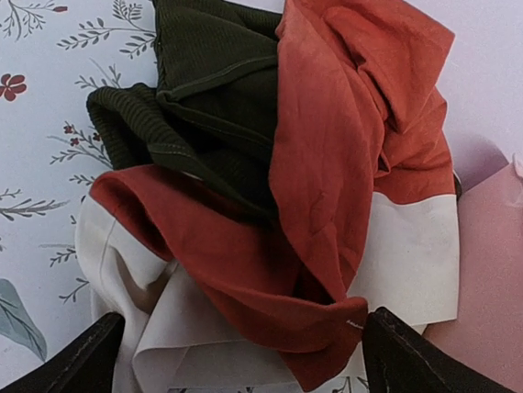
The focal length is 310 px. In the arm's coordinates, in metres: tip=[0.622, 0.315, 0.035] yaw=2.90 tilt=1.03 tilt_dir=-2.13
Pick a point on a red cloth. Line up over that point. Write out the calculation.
Red cloth: at (363, 108)
Spot straight below the gripper: (246, 330)
Gap right in the picture ≈ 0.054 m
Gap up in the picture ≈ 0.094 m
Picture right, in the arm's axes = (cos(yaw), sin(yaw)) = (cos(2.90), sin(2.90)) = (-0.971, 0.239)
Picture up, in the arm's axes = (-sin(yaw), cos(yaw)) = (-0.239, -0.971)
Move = gap right * picture right + gap up * picture up = 0.054 * (-0.971, 0.239) + 0.094 * (-0.239, -0.971) = (-0.075, -0.078) m
New position = tip + move = (0.622, 0.315) + (-0.075, -0.078) = (0.547, 0.237) m
Length of the move = sqrt((-0.075)^2 + (-0.078)^2) = 0.108 m
Already lined up (within 0.02 m)? 0.108 >= 0.02, so no
